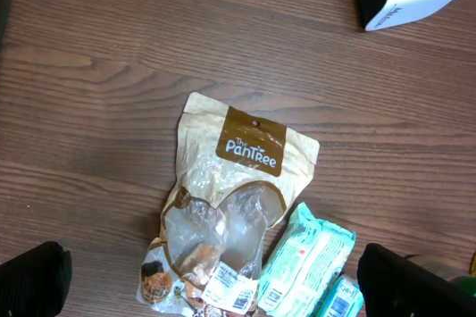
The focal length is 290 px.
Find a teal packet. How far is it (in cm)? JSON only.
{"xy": [308, 258], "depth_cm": 30.2}
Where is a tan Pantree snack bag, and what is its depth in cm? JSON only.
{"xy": [246, 159], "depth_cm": 28.5}
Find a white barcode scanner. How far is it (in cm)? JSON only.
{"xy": [388, 10], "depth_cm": 28.7}
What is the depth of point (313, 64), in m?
0.326
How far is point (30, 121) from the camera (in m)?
0.299
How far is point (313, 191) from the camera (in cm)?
32.8
